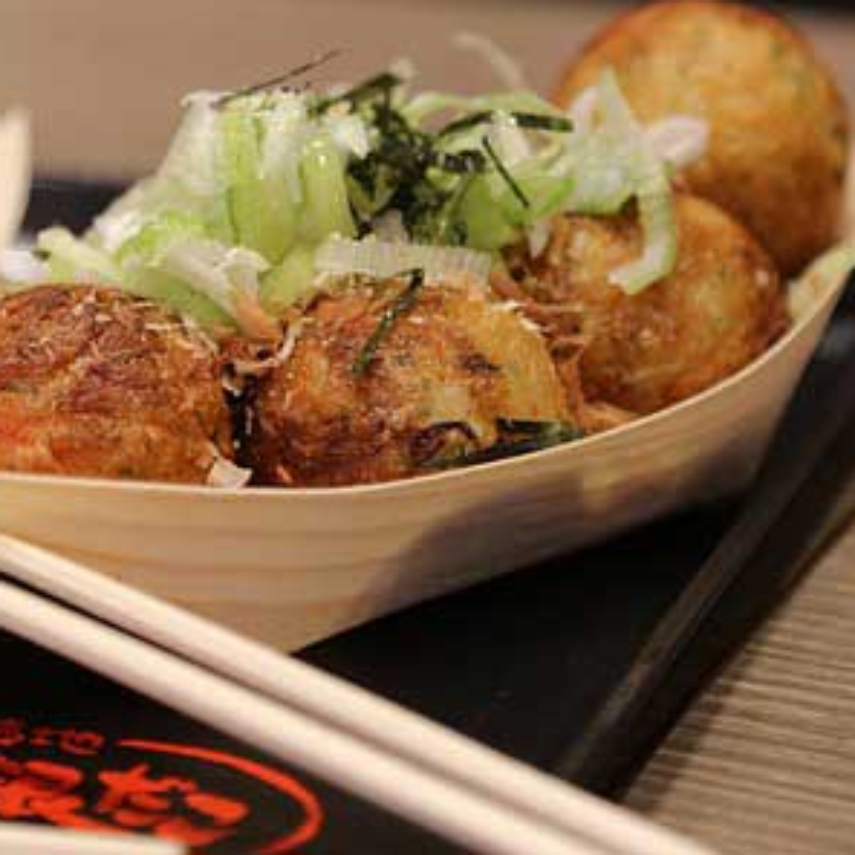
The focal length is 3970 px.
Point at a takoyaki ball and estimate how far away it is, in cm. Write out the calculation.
Location: (397, 385)
Endpoints: (246, 423), (544, 348)
Size in the image = sqrt((544 - 246)**2 + (423 - 348)**2) = 307 px
Actual size ~ 4.2 cm
Depth = focal length * actual size / size in the image = 3970 * 4.2 / 307 = 54.3 cm
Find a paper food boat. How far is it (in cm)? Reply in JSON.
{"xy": [261, 532], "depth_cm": 53.3}
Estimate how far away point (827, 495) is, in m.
0.619
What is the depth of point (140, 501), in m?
0.527
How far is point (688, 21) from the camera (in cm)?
62.9
